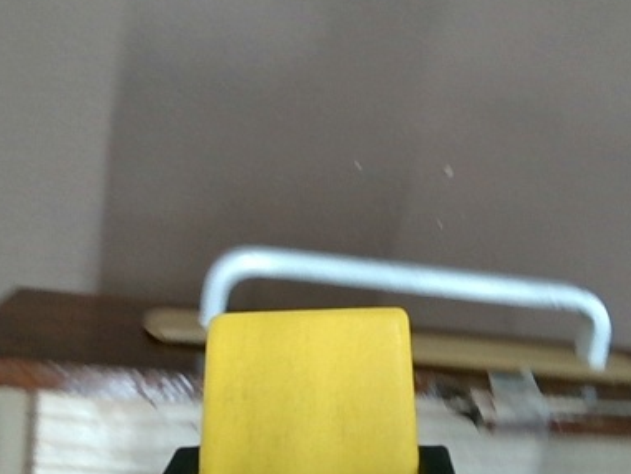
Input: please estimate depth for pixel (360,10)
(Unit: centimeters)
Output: 35.4 centimeters.
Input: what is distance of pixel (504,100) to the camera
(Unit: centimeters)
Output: 37.4 centimeters.
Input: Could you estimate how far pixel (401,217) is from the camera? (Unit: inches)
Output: 15.3 inches.
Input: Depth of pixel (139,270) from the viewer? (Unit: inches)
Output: 15.0 inches.
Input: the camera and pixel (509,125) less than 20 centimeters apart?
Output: Nope.
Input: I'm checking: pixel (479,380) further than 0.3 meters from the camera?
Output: Nope.
